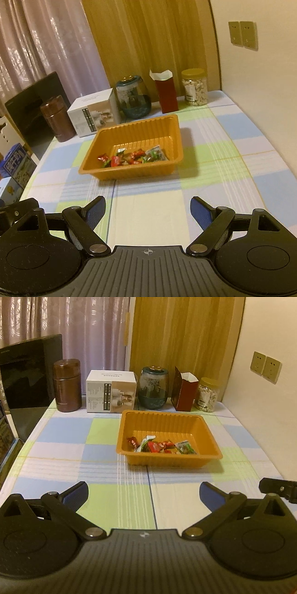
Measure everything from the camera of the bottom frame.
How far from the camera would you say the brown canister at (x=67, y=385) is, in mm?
540 millimeters

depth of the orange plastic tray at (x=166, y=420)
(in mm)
555 millimeters

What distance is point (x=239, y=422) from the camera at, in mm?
708 millimeters

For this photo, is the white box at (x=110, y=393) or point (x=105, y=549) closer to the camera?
point (x=105, y=549)

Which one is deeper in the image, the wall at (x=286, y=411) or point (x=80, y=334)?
point (x=80, y=334)

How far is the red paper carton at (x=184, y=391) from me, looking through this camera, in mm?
640 millimeters

